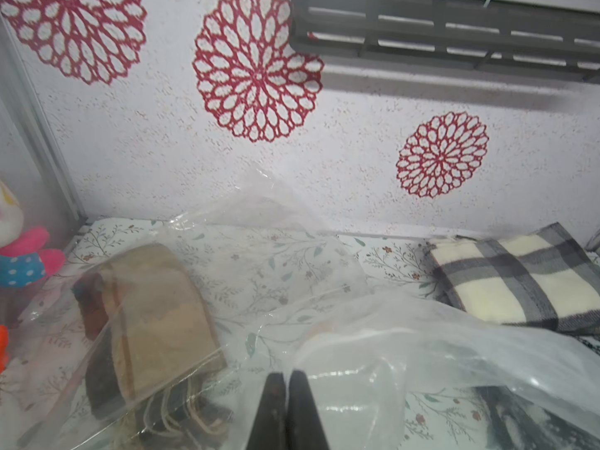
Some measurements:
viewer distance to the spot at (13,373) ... 332mm
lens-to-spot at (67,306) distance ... 409mm
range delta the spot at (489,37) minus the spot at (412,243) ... -247mm
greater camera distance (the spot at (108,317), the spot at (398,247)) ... the spot at (398,247)
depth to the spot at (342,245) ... 577mm
